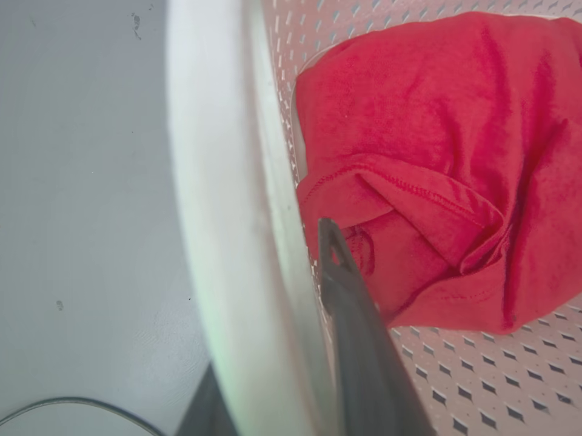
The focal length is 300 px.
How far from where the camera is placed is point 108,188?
43.5cm

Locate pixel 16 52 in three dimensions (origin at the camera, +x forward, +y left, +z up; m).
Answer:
(0.444, 0.413, 0.248)

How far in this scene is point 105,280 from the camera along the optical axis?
43.0cm

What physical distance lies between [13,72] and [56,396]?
0.475 m

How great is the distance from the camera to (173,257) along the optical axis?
421mm

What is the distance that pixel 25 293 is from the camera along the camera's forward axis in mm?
432

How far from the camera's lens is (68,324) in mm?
430

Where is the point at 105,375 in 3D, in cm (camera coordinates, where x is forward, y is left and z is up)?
(42.1, 25.3, -21.7)

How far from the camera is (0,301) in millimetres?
433

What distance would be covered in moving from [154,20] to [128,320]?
43.6cm

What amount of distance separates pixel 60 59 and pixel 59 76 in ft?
0.090

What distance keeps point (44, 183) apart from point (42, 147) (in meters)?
0.054

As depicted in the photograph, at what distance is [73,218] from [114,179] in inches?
3.18

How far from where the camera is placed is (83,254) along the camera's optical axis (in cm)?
43.3

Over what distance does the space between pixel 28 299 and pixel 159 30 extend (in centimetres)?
43.1

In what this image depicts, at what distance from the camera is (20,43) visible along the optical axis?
44.4cm

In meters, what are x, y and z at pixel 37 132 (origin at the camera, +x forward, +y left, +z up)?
(0.441, 0.369, 0.124)

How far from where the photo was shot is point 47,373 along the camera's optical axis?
42.7 centimetres
